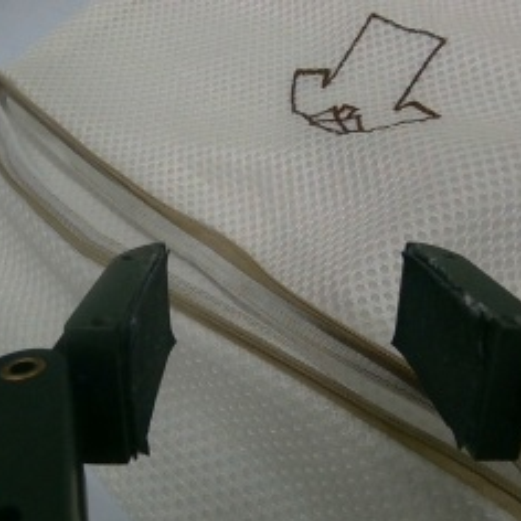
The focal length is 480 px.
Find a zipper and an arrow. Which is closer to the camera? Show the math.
Zipper: at (228, 261), depth: about 16.2 cm
Arrow: at (349, 100), depth: about 18.7 cm
Depths: 16.2 < 18.7
Closer: zipper
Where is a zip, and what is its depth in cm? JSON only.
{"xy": [497, 488], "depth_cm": 9.6}
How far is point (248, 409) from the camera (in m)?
0.13
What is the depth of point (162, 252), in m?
0.10
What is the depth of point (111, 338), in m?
0.07
